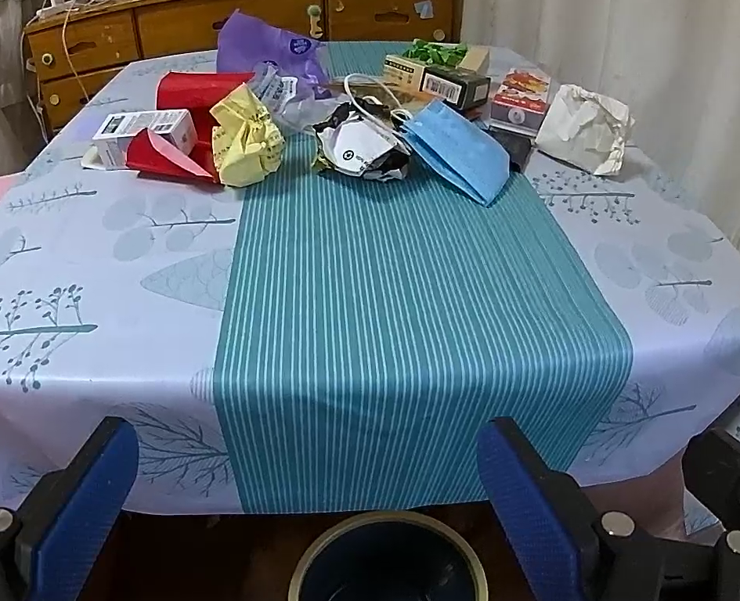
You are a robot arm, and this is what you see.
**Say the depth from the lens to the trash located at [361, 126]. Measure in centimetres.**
~32.9 centimetres

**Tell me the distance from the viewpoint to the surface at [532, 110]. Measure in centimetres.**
~40.6 centimetres

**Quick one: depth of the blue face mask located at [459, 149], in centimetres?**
~34.4 centimetres

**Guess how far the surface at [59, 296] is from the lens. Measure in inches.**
~9.9 inches

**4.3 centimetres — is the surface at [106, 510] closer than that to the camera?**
No

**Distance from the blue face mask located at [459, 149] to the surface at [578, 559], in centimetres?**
~31.8 centimetres

